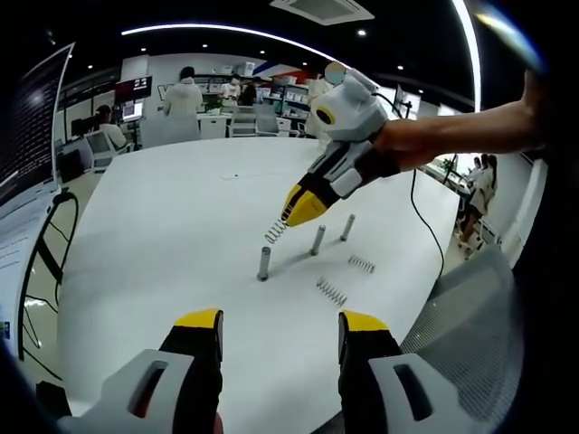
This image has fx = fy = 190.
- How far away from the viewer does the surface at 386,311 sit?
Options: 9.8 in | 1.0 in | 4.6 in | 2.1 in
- 9.8 in
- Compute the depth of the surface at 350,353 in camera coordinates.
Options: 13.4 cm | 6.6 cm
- 6.6 cm
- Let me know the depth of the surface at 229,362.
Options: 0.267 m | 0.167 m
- 0.167 m
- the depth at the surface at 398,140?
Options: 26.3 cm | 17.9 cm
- 17.9 cm
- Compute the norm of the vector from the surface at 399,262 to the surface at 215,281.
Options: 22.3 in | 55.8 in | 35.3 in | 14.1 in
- 14.1 in
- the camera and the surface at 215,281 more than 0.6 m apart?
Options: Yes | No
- No
